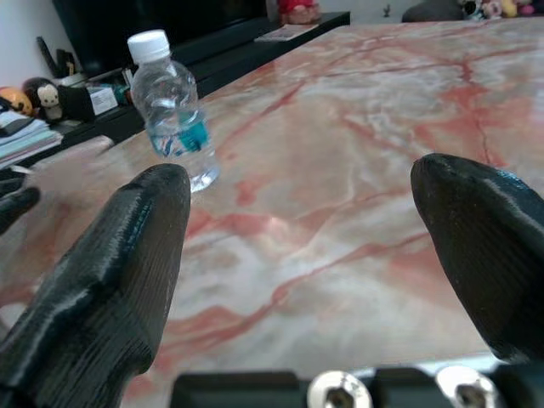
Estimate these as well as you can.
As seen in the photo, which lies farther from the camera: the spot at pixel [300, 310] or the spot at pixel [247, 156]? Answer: spot at pixel [247, 156]
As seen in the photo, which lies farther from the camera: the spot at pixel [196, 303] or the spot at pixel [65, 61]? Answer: spot at pixel [65, 61]
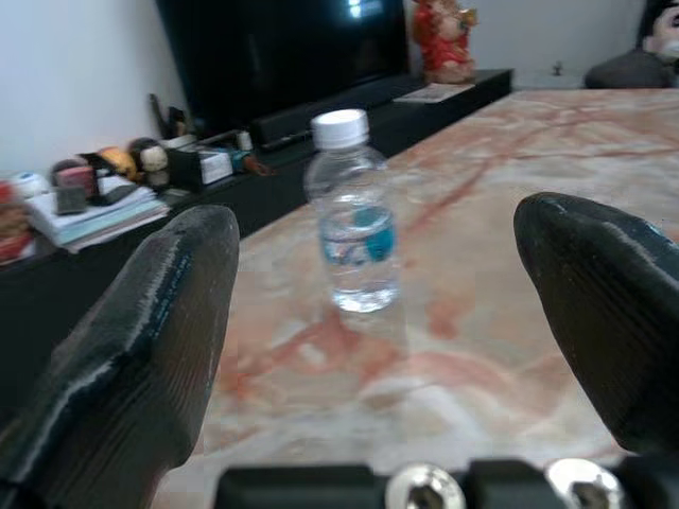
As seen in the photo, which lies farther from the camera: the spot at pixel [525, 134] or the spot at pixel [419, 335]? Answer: spot at pixel [525, 134]
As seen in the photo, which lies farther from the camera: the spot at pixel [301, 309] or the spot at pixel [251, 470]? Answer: spot at pixel [301, 309]
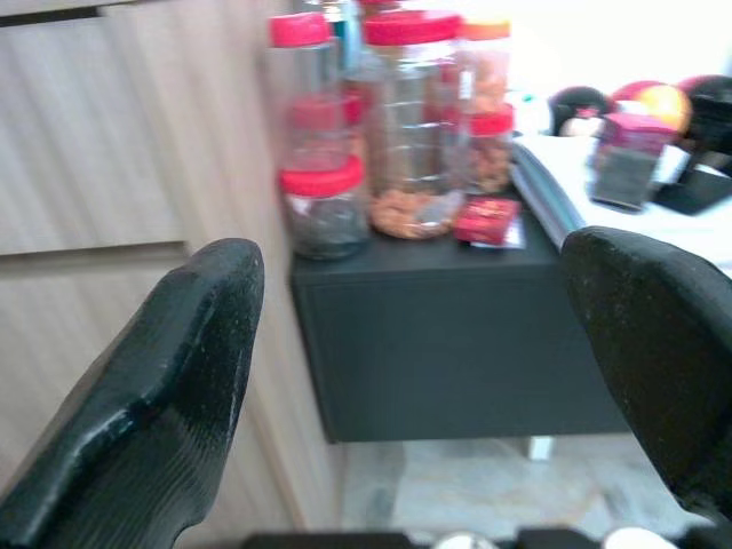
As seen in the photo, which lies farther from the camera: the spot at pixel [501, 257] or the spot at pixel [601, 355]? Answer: spot at pixel [501, 257]
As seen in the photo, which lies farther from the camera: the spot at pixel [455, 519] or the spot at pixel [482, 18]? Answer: spot at pixel [455, 519]
